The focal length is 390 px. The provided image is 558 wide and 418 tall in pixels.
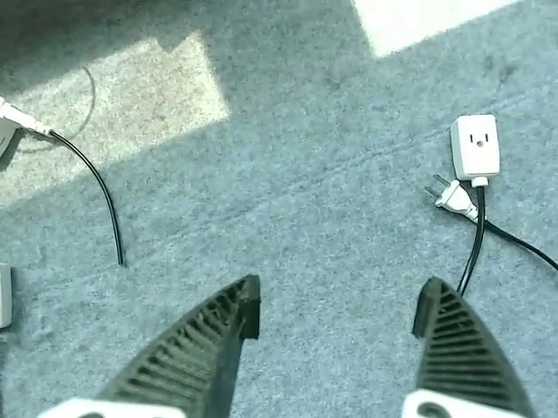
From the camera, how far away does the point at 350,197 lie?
320 mm

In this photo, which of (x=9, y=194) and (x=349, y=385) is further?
(x=9, y=194)

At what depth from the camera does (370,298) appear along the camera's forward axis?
0.305 metres

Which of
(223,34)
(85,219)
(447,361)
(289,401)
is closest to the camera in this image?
(447,361)

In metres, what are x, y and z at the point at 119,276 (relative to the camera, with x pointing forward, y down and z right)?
(0.311, 0.053, -0.133)

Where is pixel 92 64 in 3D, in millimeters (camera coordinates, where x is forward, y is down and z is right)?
(344, -127, -171)

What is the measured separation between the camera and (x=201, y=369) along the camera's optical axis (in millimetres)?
87

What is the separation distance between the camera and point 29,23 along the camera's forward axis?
35.2 centimetres

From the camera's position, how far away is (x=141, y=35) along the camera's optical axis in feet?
1.143

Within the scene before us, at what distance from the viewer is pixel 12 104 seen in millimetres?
338

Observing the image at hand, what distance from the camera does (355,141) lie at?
0.329 metres

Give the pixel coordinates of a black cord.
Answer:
[475, 245]

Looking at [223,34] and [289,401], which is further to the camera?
[223,34]

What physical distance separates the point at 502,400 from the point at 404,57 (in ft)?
1.047

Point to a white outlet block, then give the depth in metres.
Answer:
[475,144], 0.306 metres

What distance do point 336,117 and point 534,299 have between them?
0.694ft

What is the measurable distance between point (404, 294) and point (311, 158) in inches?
5.15

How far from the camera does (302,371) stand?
0.296 metres

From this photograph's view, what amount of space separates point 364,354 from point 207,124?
22.4cm
